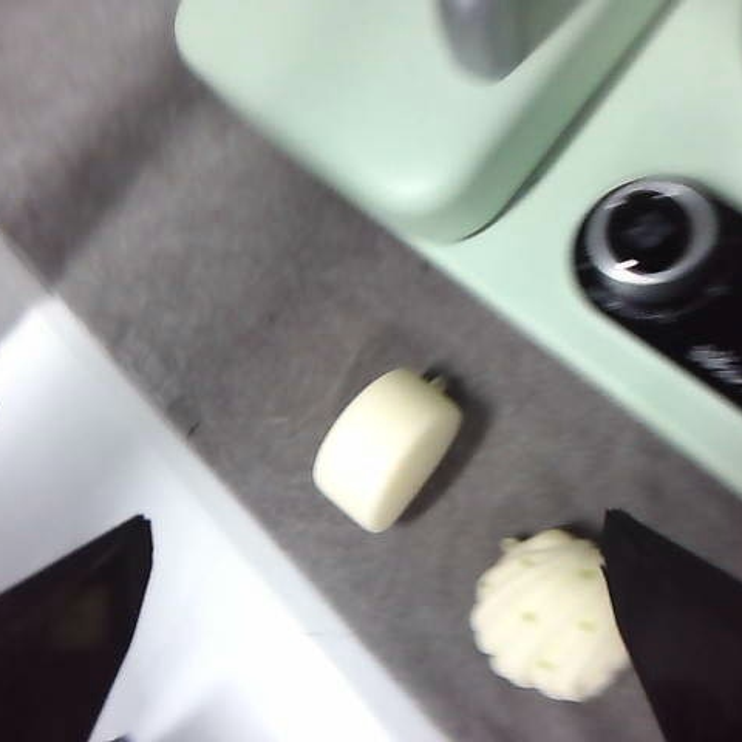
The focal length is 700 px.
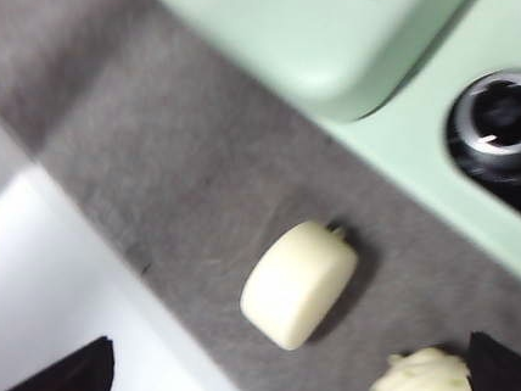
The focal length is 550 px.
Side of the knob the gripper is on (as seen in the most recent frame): left
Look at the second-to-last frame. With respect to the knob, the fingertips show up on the left side of the frame.
